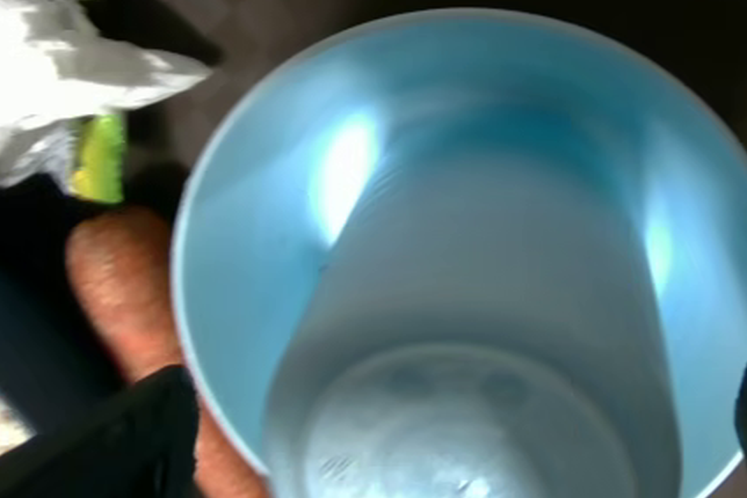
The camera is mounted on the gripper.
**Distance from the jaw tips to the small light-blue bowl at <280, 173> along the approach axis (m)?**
The small light-blue bowl at <280, 173>: 0.035 metres.

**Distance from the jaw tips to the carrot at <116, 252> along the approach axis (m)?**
The carrot at <116, 252>: 0.053 metres.

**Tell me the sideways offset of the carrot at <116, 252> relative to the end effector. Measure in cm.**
8.6 centimetres to the left or so.

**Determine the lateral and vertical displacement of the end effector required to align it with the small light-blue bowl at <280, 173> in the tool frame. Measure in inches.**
You'd move 1.4 inches to the left and 1.1 inches up.

